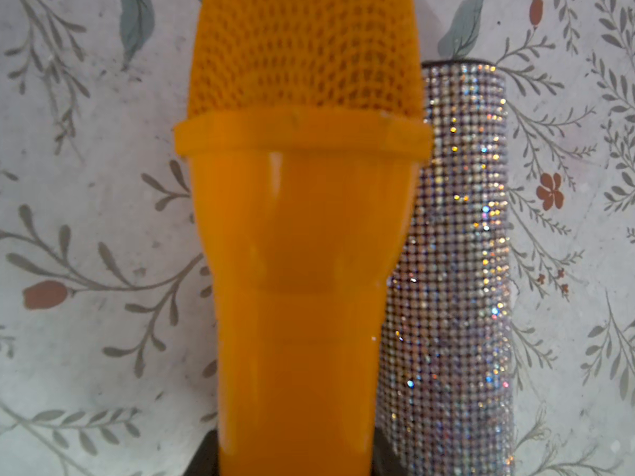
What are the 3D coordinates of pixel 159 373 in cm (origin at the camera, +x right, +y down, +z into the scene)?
(-4.7, 3.7, 10.2)

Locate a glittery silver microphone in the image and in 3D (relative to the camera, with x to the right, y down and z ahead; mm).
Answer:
(451, 315), at (35, 20, 96)

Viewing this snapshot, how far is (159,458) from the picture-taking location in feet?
0.339

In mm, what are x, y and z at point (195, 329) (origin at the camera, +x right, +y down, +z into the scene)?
(-37, 25, 104)

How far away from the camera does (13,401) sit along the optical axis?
9.1 centimetres

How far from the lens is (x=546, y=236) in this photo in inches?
5.77

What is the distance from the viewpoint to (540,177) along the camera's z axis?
143 mm

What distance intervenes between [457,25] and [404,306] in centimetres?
9.4

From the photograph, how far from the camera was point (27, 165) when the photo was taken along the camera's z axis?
0.090m

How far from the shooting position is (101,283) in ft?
0.315

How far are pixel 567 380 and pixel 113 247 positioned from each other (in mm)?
181

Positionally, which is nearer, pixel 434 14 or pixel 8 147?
pixel 8 147

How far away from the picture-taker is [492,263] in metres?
0.099

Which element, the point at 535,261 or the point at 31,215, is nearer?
the point at 31,215

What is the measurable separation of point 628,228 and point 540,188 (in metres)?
0.053

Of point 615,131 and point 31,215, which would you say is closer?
point 31,215

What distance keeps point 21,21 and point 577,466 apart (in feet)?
0.820

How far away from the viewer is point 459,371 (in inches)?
3.82
